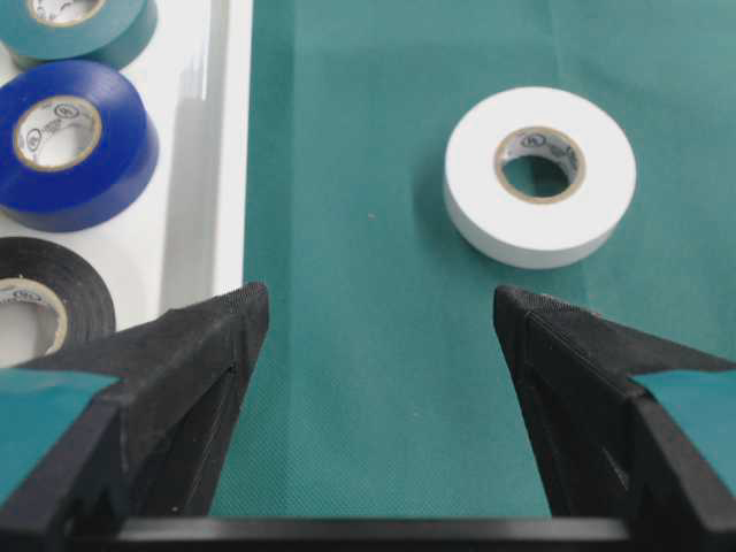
1. Width across the white roll at (x=524, y=230), please. Tell me briefly.
Somewhere near 7.5 centimeters.
2. nearer the camera? the teal roll at (x=106, y=31) or the green cloth at (x=382, y=411)
Tell me briefly.
That's the green cloth.
